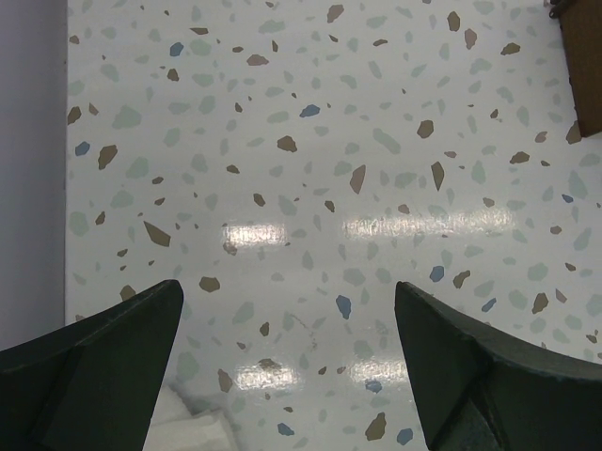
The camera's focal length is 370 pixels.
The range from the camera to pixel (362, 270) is 33.3 cm.
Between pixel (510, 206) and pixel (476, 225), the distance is 3.7 cm.
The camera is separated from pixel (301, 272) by 33.4 cm.
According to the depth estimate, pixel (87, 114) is 35.1 cm from the camera.
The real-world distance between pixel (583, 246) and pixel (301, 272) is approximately 25.9 cm.
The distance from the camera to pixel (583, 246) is 33.1 cm.
